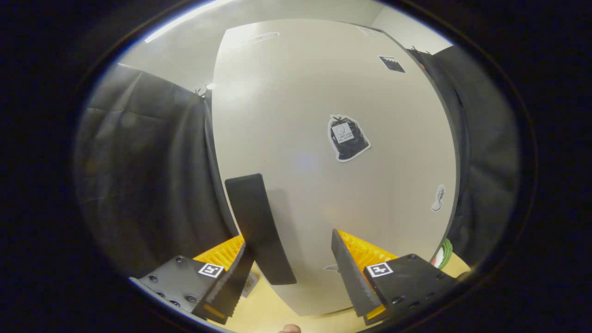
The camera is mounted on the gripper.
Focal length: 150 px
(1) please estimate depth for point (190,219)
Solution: 55.2 centimetres
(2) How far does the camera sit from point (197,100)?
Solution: 67.2 centimetres
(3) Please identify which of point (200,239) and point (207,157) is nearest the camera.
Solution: Point (200,239)
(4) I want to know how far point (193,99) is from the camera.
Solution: 63.6 centimetres
